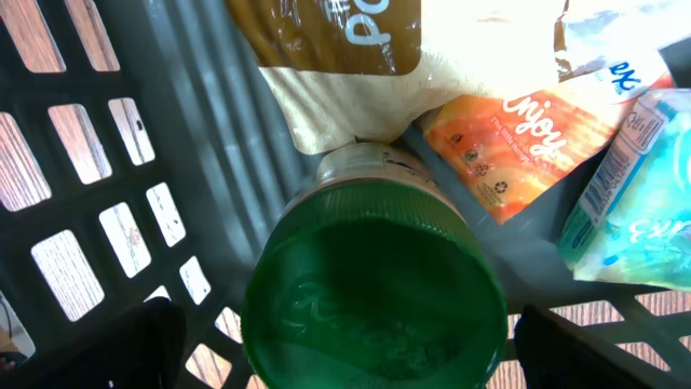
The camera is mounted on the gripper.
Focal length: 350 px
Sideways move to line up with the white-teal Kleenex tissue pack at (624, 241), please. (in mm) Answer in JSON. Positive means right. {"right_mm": 103}
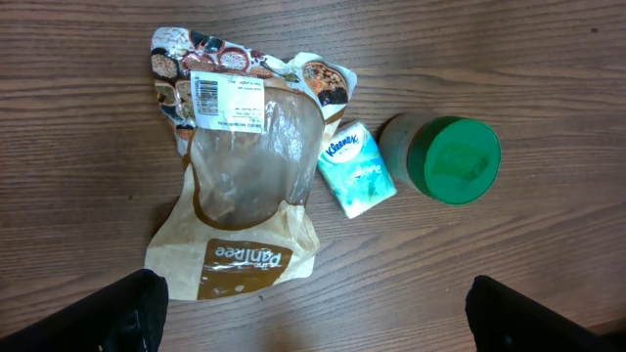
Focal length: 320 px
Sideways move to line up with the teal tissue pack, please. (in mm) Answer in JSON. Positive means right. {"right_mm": 31}
